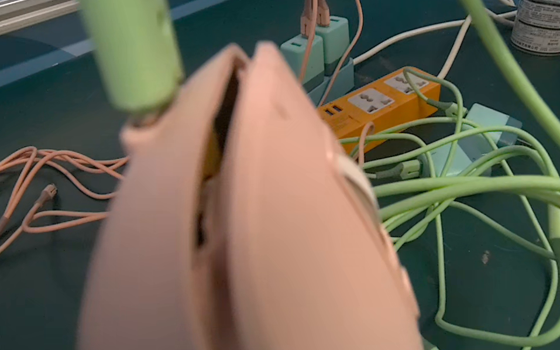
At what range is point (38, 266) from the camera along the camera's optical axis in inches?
11.49

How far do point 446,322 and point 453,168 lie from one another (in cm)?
10.6

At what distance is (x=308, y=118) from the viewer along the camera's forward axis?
65 millimetres

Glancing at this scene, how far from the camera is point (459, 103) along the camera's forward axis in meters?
0.325

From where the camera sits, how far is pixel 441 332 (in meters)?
0.225

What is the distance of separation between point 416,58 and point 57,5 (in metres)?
0.452

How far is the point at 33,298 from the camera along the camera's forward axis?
274mm

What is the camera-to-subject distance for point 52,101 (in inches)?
17.75

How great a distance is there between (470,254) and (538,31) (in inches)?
12.82

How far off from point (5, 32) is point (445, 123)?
0.509 metres

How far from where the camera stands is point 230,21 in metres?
0.584

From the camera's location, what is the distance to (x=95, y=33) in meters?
0.059

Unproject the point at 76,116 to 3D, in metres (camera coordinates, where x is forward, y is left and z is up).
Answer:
(0.425, 0.208, 0.058)

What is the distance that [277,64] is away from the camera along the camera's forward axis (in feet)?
0.214

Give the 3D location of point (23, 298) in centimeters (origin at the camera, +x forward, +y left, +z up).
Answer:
(27.5, 16.2, -7.2)

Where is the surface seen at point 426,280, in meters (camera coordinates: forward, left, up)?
(0.247, -0.094, -0.062)

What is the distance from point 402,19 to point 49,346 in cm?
52.0

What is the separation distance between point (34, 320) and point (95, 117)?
0.211 m
